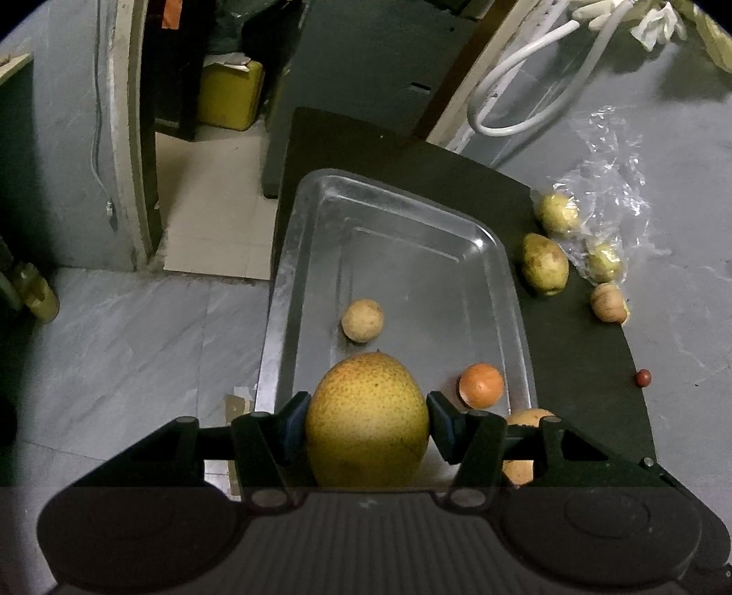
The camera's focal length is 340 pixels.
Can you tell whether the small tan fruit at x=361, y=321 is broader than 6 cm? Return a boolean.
False

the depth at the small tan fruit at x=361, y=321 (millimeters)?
Roughly 210 mm.

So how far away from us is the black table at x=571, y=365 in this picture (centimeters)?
Roughly 31.2 cm.

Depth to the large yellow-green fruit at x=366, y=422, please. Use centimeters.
Roughly 12.2 cm.

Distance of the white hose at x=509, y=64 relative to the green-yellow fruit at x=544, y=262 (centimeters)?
Roughly 36.6 cm.

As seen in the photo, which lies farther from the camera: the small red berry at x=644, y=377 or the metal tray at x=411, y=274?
The small red berry.

